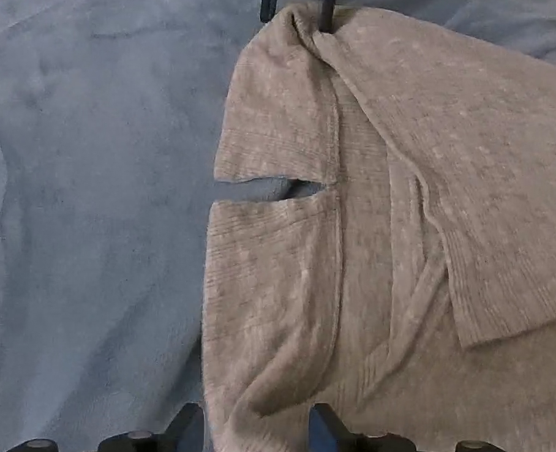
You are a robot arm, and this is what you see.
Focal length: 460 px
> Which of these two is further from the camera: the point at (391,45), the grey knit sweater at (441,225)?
The point at (391,45) is farther.
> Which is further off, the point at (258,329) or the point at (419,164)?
The point at (419,164), it's more distant.
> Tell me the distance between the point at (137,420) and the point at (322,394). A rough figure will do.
They're about 82mm apart.
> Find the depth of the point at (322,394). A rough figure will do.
The point at (322,394) sits about 166mm away.
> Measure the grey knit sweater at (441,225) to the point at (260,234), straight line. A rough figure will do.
approx 79mm
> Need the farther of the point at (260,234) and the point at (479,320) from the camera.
Probably the point at (260,234).
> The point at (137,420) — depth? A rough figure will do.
178mm from the camera.
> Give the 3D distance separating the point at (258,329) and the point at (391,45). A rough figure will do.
179mm or so.
